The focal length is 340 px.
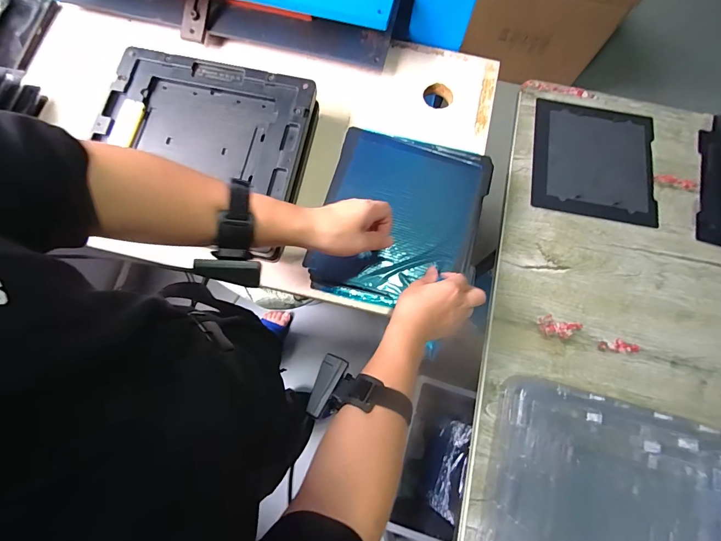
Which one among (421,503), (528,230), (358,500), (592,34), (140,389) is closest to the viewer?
(358,500)

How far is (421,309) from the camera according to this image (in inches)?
16.16

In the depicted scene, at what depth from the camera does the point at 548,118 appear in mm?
664

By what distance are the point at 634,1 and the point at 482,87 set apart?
1003 mm

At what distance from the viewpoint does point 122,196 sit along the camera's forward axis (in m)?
0.294

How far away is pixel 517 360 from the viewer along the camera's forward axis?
1.804ft

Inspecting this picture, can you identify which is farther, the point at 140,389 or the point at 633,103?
the point at 633,103

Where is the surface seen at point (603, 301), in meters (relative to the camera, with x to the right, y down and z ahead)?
(0.407, 0.052, 0.577)

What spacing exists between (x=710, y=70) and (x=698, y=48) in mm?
86

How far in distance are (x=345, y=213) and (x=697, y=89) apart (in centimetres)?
152.7

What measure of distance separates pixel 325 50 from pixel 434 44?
193 millimetres

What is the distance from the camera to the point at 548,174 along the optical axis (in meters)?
0.638

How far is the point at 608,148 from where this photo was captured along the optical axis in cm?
64.5

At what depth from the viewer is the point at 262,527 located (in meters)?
0.320

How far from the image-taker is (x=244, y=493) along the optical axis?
342mm

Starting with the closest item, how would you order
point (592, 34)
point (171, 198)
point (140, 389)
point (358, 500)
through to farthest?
point (358, 500), point (171, 198), point (140, 389), point (592, 34)

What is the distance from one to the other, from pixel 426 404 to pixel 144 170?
1085 millimetres

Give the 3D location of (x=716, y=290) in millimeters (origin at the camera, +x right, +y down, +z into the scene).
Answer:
(601, 34, 583)

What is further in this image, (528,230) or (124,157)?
(528,230)

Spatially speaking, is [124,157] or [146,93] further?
[146,93]

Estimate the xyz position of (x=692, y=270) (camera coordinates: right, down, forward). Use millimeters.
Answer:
(570, 0, 592)

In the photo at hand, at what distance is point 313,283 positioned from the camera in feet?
1.676

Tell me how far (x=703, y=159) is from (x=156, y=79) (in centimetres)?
95.3
